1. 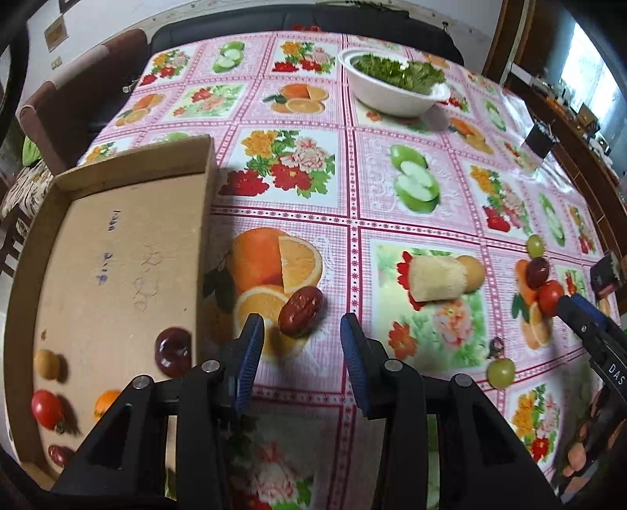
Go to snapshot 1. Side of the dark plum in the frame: left.
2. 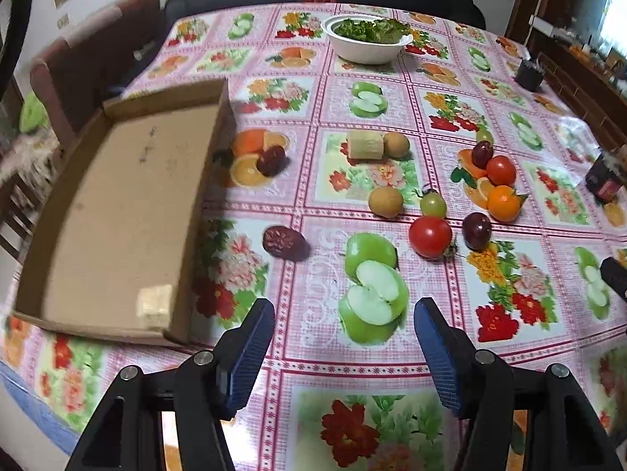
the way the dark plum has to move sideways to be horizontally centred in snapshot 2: left.
